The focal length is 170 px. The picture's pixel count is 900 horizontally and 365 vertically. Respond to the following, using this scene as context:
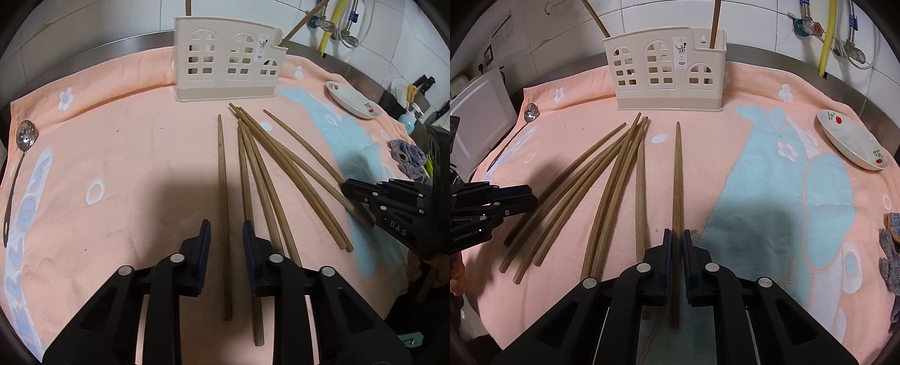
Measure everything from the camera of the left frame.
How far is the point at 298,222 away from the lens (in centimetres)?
14.9

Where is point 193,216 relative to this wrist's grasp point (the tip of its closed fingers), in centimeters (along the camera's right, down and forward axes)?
(-2.7, -0.5, 1.1)

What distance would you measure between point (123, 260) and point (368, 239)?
0.247 m

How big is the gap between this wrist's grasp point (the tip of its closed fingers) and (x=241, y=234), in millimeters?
17

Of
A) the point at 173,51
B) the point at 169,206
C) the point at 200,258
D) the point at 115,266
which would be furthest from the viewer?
the point at 173,51

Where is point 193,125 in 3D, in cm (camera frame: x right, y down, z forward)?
(-4.4, -7.4, 21.6)

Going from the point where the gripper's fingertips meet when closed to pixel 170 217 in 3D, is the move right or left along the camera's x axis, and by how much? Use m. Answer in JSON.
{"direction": "left", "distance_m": 0.046}

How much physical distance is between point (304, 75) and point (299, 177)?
38.4cm

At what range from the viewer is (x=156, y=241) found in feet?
0.406

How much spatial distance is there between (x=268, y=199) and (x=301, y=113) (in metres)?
0.213

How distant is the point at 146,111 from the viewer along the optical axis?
8.93 inches

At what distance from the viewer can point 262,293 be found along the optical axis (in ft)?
0.216

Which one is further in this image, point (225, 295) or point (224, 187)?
point (224, 187)

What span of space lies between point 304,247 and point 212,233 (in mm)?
82

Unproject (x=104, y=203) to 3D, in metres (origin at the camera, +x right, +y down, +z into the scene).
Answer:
(-0.117, 0.021, 0.134)

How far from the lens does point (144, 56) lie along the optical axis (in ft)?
0.728

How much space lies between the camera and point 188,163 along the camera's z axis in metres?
0.175

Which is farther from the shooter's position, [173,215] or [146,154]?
[146,154]

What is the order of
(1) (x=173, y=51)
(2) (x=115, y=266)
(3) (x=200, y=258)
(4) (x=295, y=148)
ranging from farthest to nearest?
(1) (x=173, y=51) > (4) (x=295, y=148) > (2) (x=115, y=266) > (3) (x=200, y=258)

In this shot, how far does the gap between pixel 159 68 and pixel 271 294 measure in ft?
1.135

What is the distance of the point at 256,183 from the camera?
170 millimetres

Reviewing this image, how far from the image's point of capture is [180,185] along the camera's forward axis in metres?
0.158

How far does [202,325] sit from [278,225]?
0.346 feet

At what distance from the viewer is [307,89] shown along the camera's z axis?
14.72 inches

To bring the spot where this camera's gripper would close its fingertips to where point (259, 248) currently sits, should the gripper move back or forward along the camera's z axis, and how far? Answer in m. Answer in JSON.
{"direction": "back", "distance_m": 0.042}

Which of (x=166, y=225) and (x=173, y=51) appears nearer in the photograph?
(x=166, y=225)

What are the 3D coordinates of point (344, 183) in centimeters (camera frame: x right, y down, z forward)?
(14.3, 0.2, 17.5)
